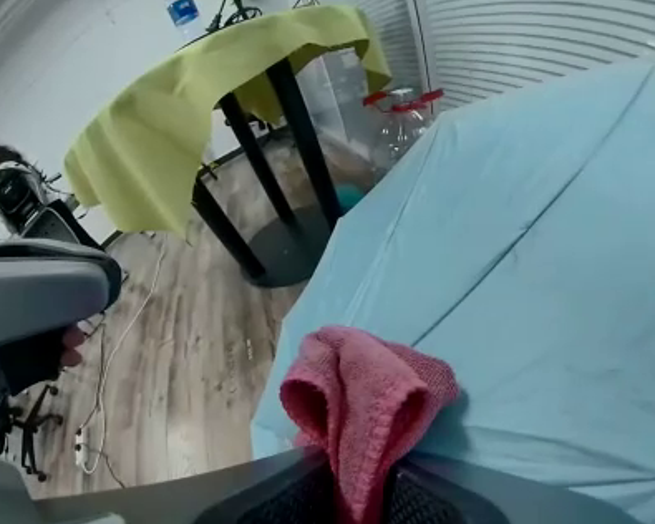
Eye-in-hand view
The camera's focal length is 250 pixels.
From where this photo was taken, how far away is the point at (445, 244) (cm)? 14.5 cm
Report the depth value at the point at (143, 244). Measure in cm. 216.4 cm
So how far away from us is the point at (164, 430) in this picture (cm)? 72.0 cm
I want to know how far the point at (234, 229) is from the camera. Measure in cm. 99.6 cm
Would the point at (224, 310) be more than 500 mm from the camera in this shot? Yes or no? Yes
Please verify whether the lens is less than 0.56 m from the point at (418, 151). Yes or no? Yes
